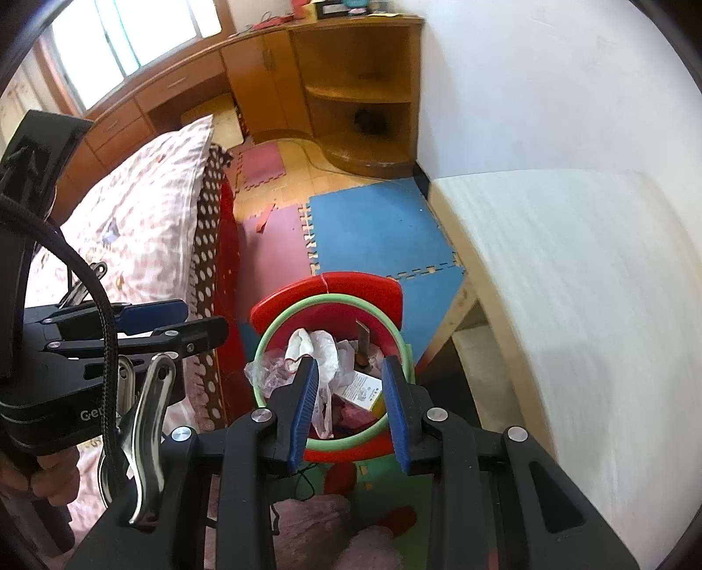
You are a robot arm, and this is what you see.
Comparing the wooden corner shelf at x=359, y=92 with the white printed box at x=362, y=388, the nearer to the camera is the white printed box.
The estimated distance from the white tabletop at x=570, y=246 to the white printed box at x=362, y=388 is 36.1 cm.
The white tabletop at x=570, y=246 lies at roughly 13.9 cm from the camera.
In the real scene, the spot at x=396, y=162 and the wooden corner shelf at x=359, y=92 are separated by 38.8 cm, point to point.
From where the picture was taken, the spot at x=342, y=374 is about 42.7 cm away.
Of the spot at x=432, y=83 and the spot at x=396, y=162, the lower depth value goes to the spot at x=432, y=83.
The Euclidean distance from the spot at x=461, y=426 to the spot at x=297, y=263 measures 106.9 cm.
